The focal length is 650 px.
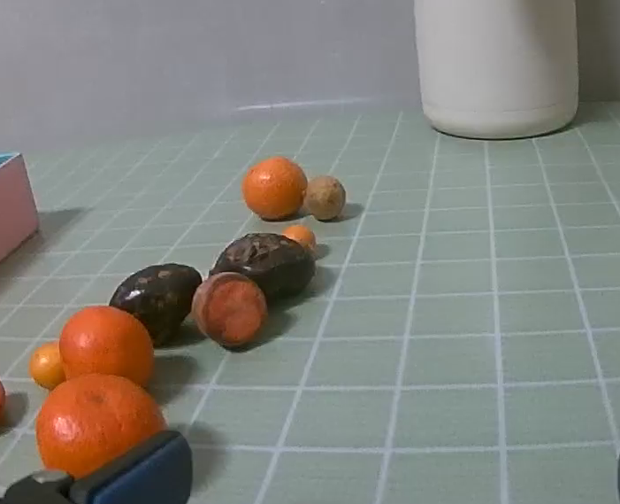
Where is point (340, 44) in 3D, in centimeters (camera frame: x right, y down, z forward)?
(2.7, -20.5, 63.2)

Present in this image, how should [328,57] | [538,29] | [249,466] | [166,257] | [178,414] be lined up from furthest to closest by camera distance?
[328,57], [538,29], [166,257], [178,414], [249,466]

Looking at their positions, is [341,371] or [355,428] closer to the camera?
[355,428]

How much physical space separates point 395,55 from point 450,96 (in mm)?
142

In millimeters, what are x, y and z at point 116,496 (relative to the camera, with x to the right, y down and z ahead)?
(-34, 40, 102)

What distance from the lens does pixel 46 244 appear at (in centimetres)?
44.5

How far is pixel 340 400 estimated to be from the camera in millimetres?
240

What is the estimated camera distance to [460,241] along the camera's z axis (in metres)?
0.348

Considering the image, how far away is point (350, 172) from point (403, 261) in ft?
0.519

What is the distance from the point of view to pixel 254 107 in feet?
2.240

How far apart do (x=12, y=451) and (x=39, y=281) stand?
0.562 ft

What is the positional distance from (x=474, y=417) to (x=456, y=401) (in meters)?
0.011

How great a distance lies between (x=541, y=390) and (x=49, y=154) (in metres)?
0.633

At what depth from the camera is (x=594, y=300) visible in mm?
271

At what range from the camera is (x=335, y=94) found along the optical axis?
25.80 inches

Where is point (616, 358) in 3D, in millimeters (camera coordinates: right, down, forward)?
(117, 41, 231)

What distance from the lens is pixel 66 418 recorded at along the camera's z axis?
0.632ft

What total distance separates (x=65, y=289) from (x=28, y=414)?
0.397ft

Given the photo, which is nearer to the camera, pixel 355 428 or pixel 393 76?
pixel 355 428

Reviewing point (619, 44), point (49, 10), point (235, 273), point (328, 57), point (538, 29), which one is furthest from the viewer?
point (49, 10)

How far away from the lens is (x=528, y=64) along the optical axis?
0.468 metres

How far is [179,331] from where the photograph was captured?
306 mm

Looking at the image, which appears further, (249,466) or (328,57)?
(328,57)
